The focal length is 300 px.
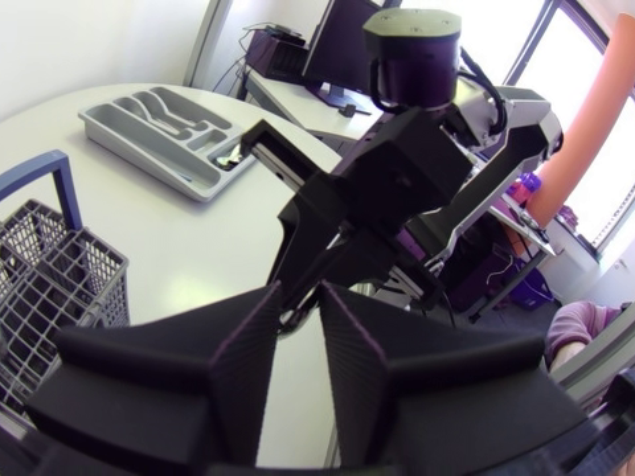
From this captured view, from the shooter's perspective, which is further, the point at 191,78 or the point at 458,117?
the point at 191,78

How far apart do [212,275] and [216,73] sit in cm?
127.2

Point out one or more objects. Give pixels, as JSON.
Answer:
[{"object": "grey drawer tray", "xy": [156, 126]}, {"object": "basket", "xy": [21, 291]}]

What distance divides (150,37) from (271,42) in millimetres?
565

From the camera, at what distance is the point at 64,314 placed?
165mm

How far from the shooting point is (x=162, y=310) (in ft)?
1.087

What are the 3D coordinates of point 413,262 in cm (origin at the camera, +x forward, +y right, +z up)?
(18.2, 6.0, -1.6)

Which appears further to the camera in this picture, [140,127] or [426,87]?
[140,127]

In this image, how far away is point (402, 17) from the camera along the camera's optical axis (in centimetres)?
14.8

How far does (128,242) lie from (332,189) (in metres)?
0.348

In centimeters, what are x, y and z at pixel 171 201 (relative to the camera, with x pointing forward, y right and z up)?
(46.3, -24.7, 5.9)

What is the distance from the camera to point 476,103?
188 millimetres

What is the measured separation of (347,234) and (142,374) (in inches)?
5.92

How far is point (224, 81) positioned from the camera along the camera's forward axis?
1.329 metres

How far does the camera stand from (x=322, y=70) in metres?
1.145

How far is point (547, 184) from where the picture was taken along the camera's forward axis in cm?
170.2

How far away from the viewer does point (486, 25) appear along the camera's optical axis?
1.643m

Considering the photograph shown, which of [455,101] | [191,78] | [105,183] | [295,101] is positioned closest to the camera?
[455,101]
